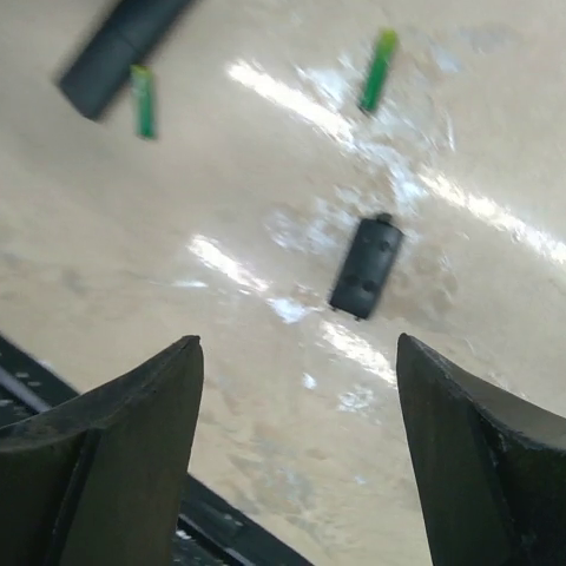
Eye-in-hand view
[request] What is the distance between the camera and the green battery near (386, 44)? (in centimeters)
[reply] 25.4 centimeters
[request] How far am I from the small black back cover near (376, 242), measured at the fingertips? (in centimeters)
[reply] 13.8 centimeters
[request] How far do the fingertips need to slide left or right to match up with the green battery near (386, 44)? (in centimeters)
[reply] 4.7 centimeters right
